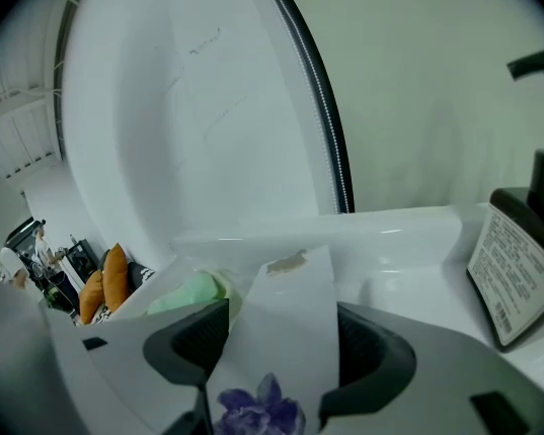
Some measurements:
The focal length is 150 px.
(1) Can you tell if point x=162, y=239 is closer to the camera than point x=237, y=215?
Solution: no
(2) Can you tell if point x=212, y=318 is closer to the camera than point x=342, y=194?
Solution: yes
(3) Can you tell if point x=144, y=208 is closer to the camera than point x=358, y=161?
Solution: no
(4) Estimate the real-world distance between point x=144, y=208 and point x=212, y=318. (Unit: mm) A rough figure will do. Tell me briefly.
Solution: Close to 327 mm.
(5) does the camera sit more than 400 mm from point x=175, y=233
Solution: no
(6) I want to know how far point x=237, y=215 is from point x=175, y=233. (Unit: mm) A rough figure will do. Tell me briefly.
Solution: They're about 171 mm apart.
